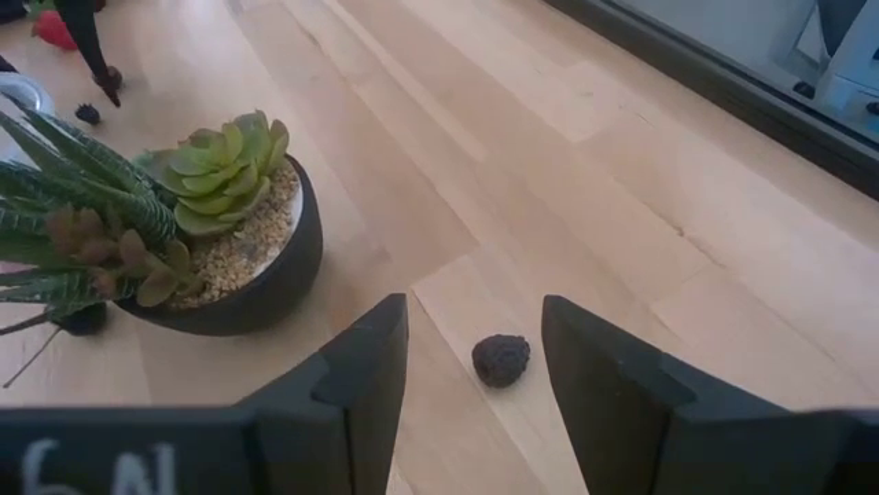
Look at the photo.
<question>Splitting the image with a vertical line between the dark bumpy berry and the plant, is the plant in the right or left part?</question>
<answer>Left</answer>
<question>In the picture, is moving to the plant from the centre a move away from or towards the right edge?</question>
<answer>Away from</answer>
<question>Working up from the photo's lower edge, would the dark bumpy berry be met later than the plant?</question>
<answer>No</answer>
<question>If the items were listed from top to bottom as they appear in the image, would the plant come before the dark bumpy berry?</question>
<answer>Yes</answer>
